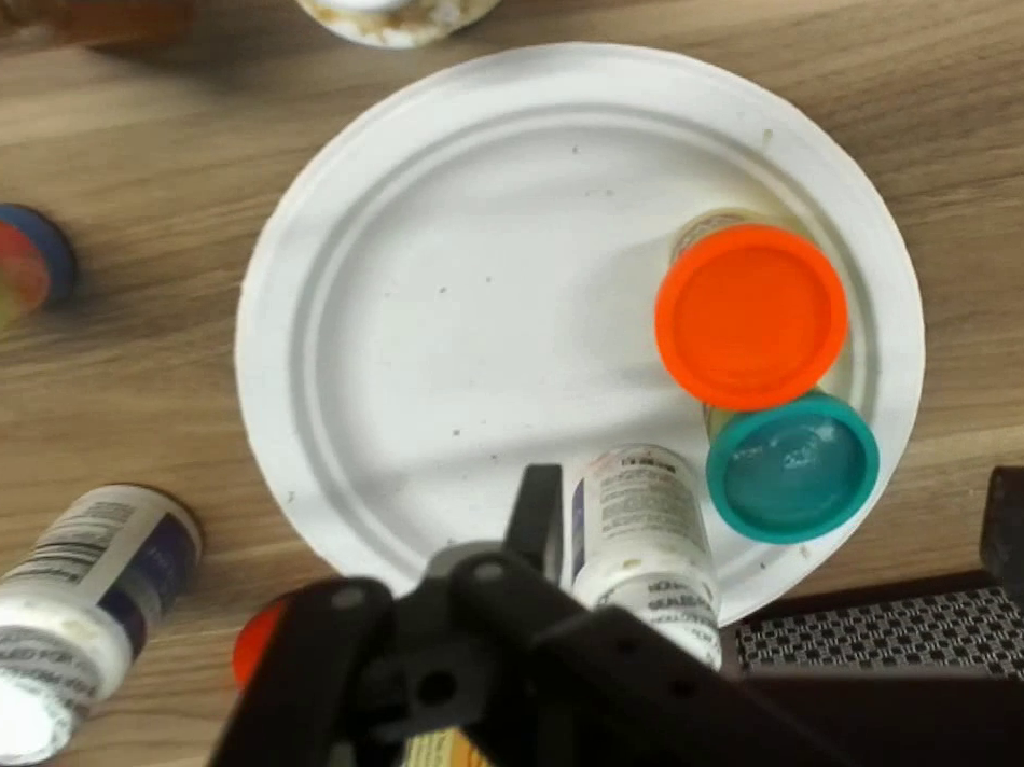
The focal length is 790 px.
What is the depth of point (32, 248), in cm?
22.7
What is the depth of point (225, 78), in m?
0.224
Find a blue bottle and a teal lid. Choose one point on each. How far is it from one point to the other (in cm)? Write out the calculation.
Blue bottle: at (2, 270), depth ≈ 21.3 cm
Teal lid: at (792, 468), depth ≈ 23.7 cm
Offset in the image plane ≈ 22.5 cm
Depth offset = 23.7 − 21.3 = 2.4 cm
Straight-line distance = √(offset in the image plane² + depth offset²) = √(22.5² + 2.4²) = 22.6 cm
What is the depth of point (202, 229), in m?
0.243
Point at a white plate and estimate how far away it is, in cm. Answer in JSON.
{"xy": [441, 336], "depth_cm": 26.0}
